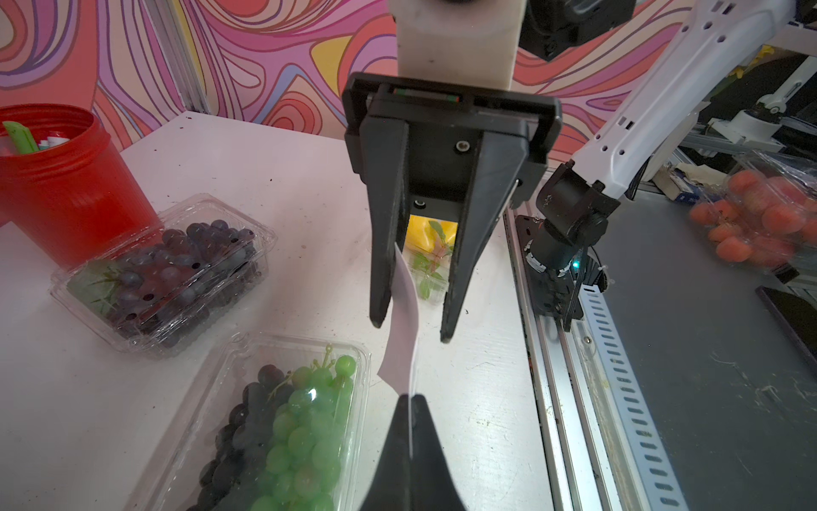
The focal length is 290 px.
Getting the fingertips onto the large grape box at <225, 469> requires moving 135 mm left, 140 mm down and 56 mm forward.
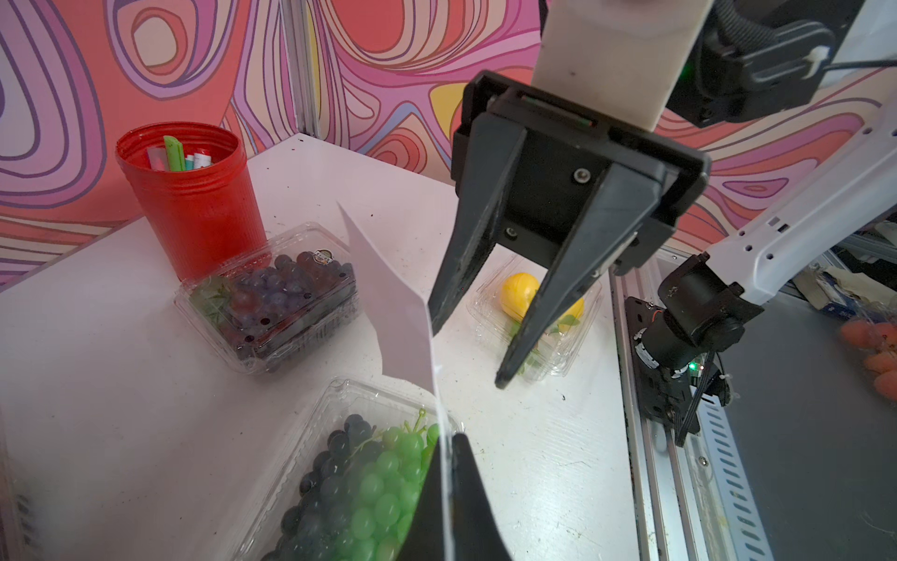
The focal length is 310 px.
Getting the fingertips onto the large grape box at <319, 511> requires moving 96 mm left, 158 mm down and 69 mm forward.
